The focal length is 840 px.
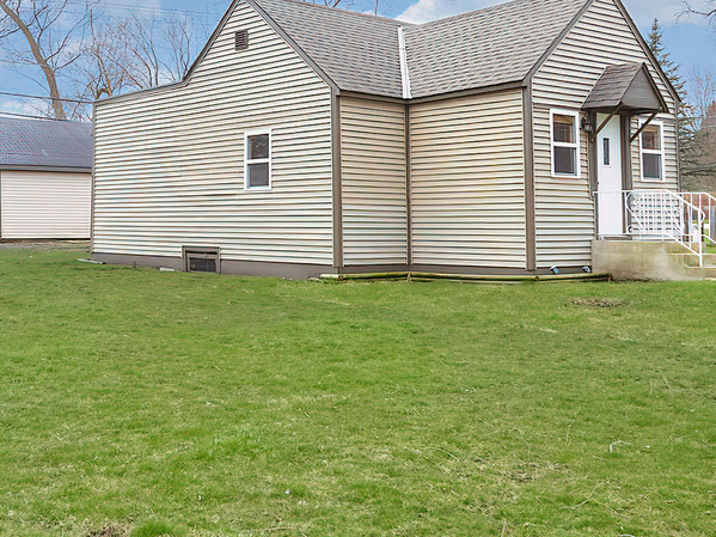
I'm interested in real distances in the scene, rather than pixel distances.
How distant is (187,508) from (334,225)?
39.8ft

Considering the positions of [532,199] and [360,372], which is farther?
[532,199]

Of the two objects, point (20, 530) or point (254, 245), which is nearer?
point (20, 530)

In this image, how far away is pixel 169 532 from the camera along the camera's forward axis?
450 centimetres

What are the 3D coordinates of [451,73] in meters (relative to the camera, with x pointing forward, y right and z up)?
(17.97, 1.82, 4.12)

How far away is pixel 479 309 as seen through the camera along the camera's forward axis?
13.0 metres

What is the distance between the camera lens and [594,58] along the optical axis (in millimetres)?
17895

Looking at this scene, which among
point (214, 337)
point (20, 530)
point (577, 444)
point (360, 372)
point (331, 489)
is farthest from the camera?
point (214, 337)

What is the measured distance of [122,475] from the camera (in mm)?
5308

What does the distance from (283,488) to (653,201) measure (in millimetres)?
14954

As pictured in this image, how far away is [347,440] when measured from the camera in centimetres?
633

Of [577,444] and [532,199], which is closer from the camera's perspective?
[577,444]

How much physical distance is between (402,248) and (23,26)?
28210mm

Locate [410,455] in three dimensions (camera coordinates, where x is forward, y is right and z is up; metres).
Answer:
(6.06, 0.29, -1.22)

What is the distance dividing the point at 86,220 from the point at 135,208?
1273 cm

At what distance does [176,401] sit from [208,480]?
199 cm

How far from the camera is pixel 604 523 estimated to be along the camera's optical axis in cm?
506

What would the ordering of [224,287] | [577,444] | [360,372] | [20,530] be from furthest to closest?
[224,287], [360,372], [577,444], [20,530]

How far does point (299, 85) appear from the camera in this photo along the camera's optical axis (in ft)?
56.7

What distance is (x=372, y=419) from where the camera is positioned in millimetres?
6932

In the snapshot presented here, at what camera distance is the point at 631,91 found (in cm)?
1718

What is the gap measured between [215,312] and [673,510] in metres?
8.16

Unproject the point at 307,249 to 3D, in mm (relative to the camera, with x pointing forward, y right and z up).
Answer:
(17314, -1123, 432)
